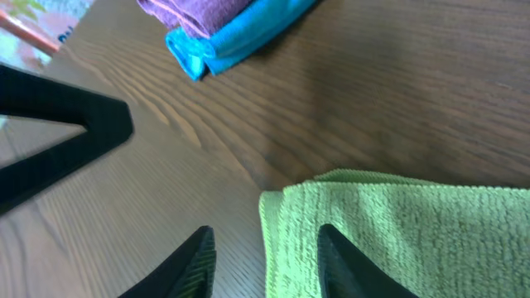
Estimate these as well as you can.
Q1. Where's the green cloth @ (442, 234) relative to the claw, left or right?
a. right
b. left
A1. a

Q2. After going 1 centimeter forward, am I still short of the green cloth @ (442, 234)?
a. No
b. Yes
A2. b

